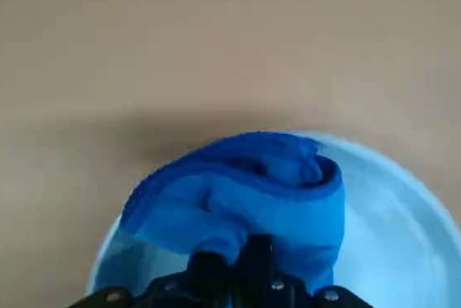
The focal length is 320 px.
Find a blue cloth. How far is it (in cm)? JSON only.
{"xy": [246, 184], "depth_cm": 13.9}
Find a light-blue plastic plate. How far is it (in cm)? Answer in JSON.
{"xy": [406, 261], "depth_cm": 17.1}
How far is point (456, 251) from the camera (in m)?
0.157
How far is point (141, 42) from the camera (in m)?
0.178
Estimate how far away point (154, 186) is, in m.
0.142
